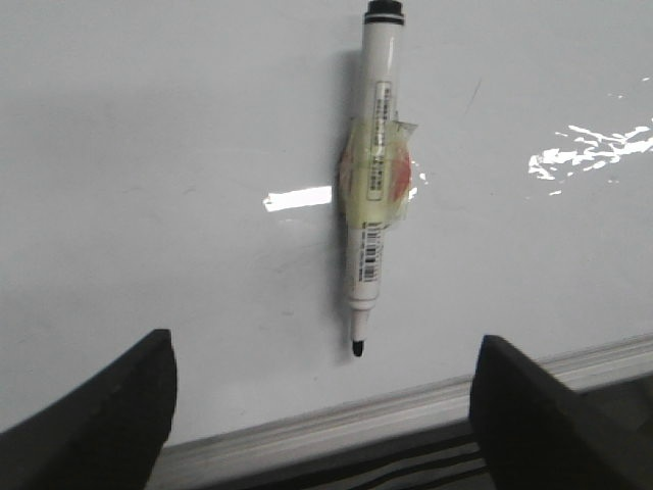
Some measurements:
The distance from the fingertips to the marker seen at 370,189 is 91 mm.
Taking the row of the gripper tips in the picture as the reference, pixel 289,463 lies below it.
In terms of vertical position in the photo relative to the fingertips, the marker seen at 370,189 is further up.
